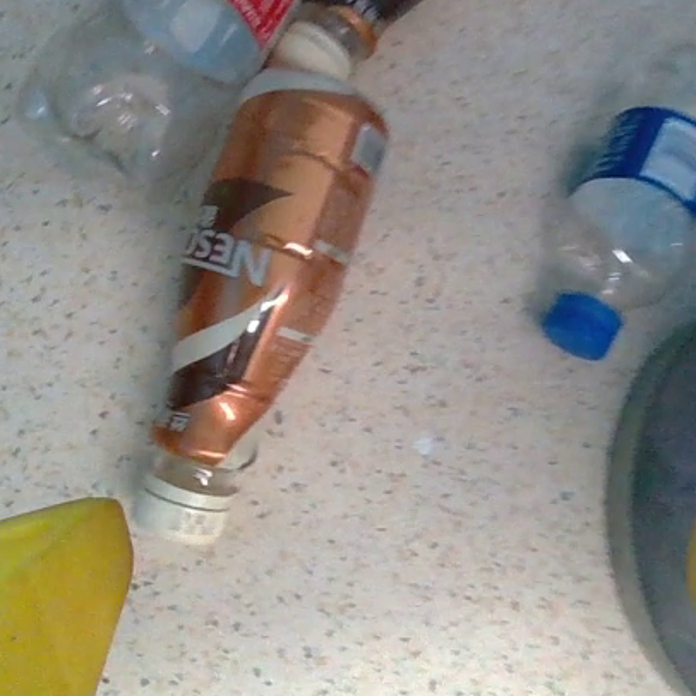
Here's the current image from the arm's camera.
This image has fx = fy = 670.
- Determine the axial distance between the fingertips and the glossy copper bottle at (270, 270). [m] Leave out the unit.
= 0.129
- Test item: indicate whether the glossy copper bottle at (270, 270) is located left or right of the gripper.
= left
